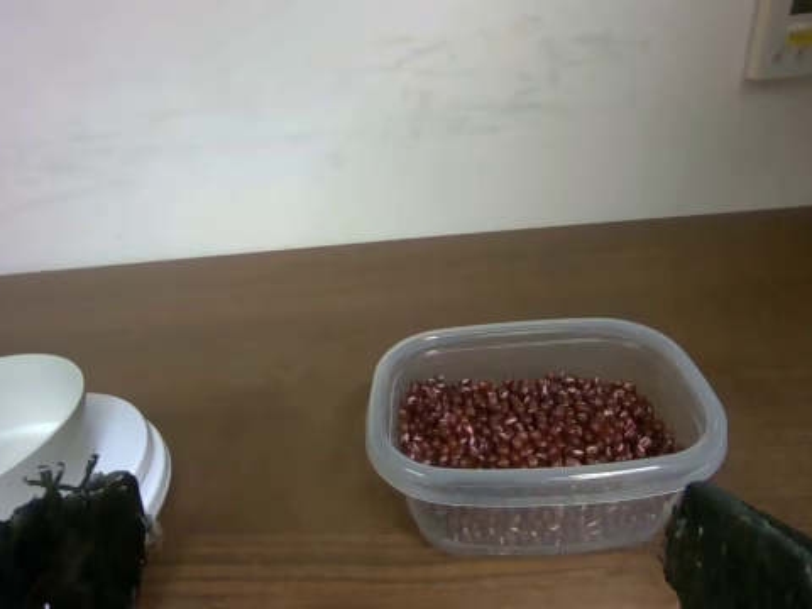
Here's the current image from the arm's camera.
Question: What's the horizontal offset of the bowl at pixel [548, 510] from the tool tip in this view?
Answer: Right by 5.7 centimeters

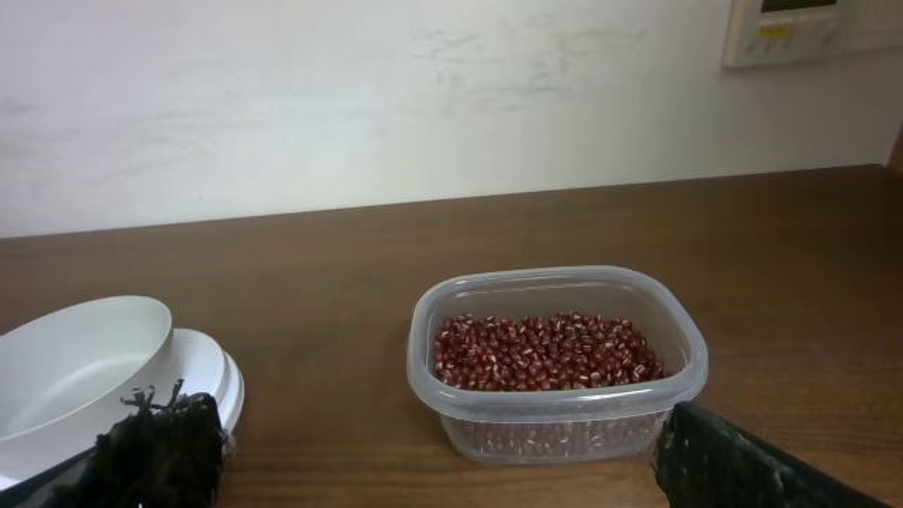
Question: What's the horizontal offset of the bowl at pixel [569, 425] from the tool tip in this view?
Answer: Right by 6.2 centimeters

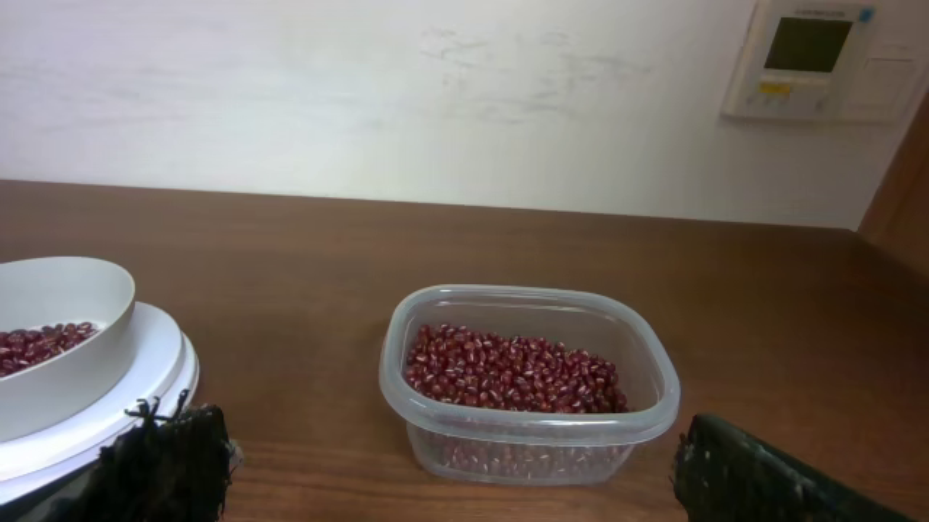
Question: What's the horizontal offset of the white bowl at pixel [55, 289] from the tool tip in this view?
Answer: Left by 25.6 centimeters

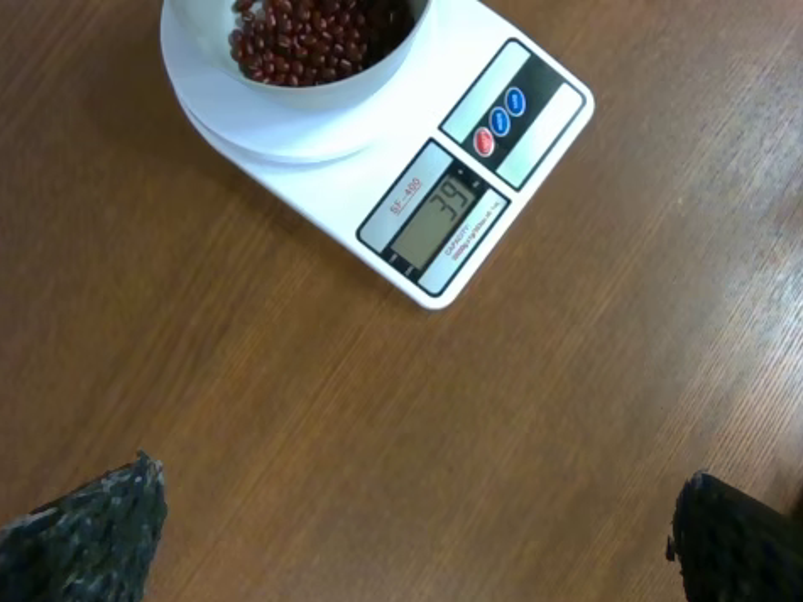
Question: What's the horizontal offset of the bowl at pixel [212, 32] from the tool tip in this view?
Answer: Left by 10.3 centimeters

